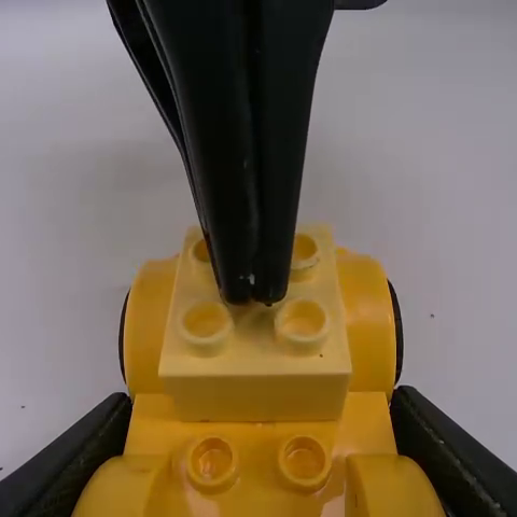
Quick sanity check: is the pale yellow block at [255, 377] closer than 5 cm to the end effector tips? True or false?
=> true
